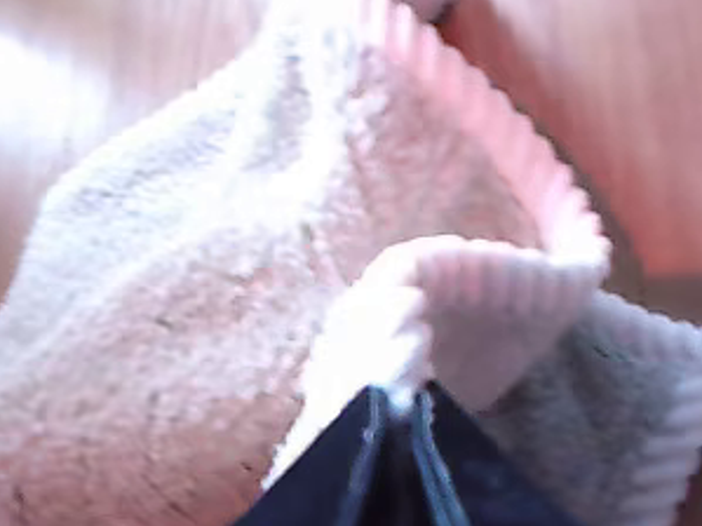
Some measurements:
est. distance point x=700, y=369 to the towel at x=210, y=318 (centimeters) = 9.6
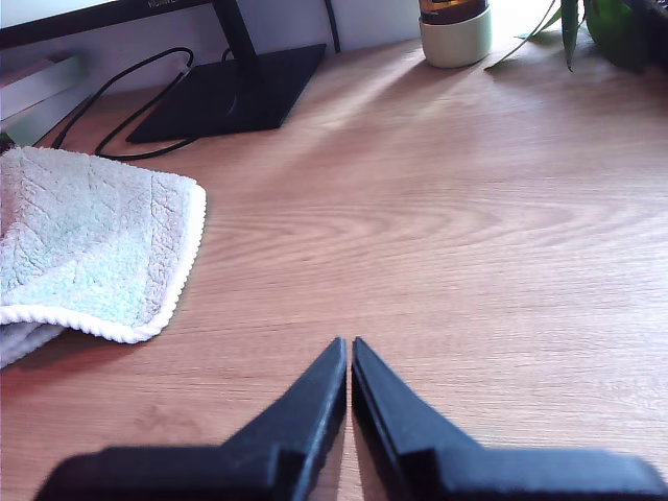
est. distance the towel at x=90, y=245 to point x=472, y=299 (centimeters) = 24.0
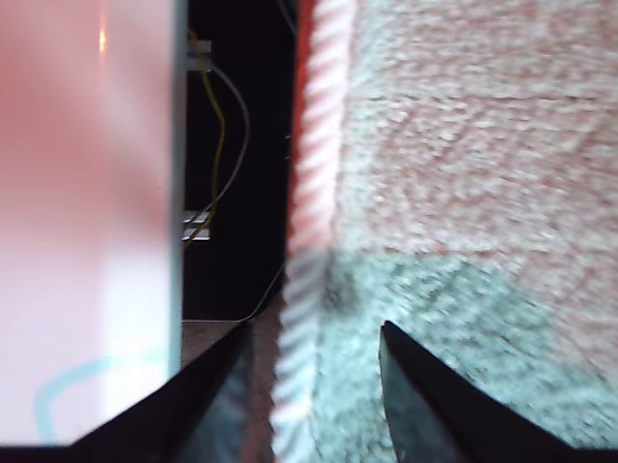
est. distance point x=552, y=125 to the tea towel at x=489, y=153 (centimeters) = 1.8
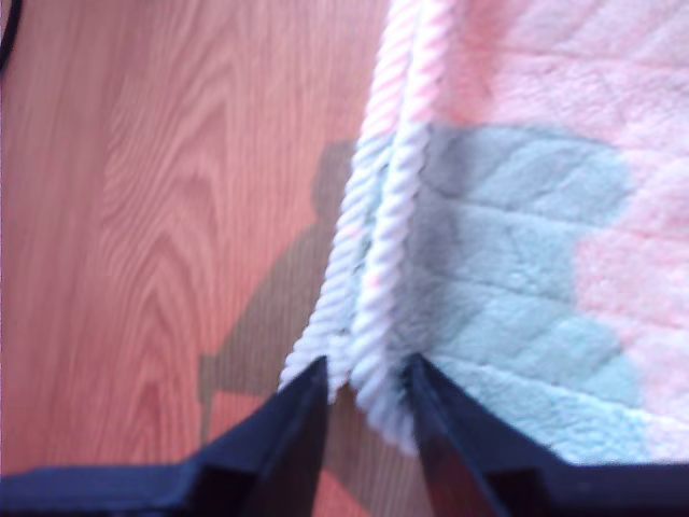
est. distance point x=20, y=254 to point x=476, y=89 (centimeters) = 23.5
